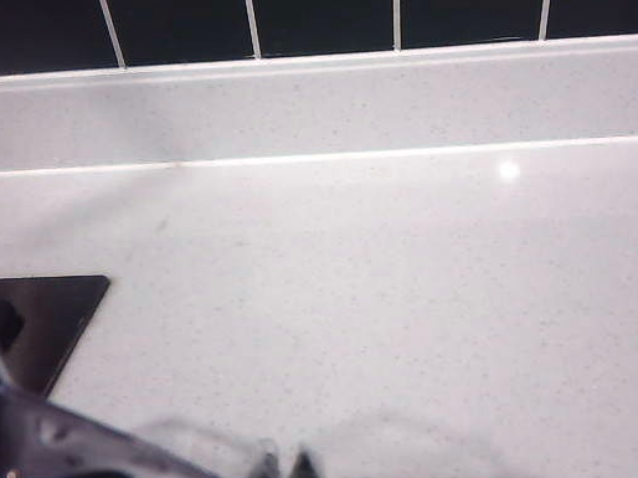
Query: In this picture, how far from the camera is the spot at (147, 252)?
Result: Around 27.2 cm.
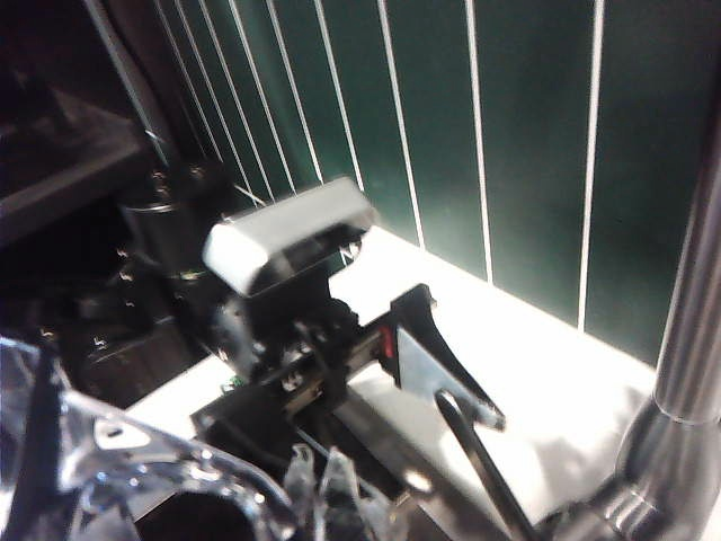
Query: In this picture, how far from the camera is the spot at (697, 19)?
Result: Around 19.8 cm.
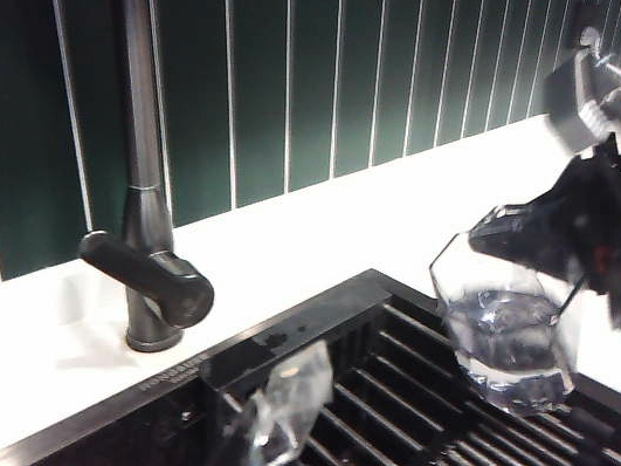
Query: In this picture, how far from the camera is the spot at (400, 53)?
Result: Around 68.2 cm.
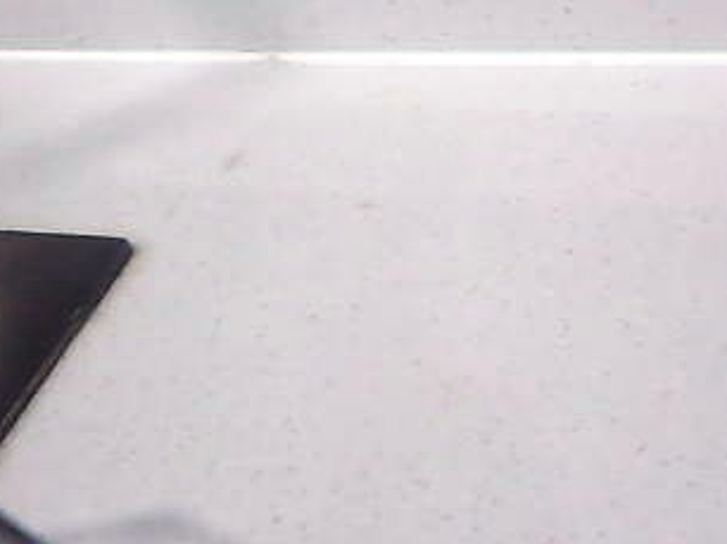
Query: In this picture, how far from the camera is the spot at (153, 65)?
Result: Around 36.0 cm.
